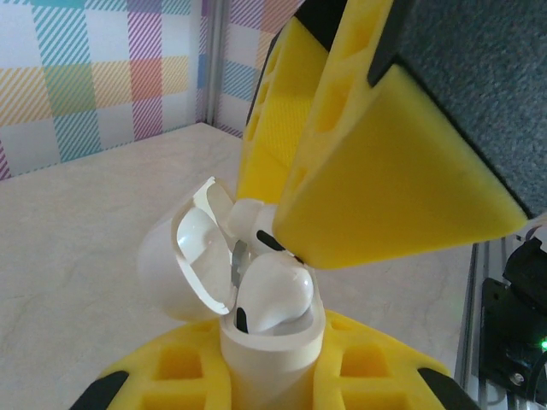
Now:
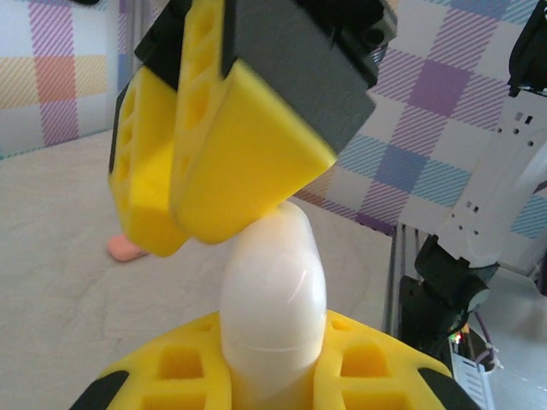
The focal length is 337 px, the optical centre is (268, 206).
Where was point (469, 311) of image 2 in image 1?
out of view
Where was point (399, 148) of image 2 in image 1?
hidden
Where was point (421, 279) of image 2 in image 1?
[508, 283]
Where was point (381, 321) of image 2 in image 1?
[460, 323]
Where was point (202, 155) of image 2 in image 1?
moved
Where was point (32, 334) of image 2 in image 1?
[127, 301]
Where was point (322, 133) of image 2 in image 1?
moved
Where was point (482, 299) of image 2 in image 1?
out of view
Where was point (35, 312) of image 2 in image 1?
[128, 282]
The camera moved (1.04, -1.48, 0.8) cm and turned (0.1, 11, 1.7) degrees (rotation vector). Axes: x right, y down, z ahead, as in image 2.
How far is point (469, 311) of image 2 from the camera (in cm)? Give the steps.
Same point in image 1: out of view, so can't triangulate
Depth by eye ≈ 42.0 cm
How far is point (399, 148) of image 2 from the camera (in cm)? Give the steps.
Same point in image 1: hidden, so can't triangulate
Depth by eye ≈ 71.7 cm
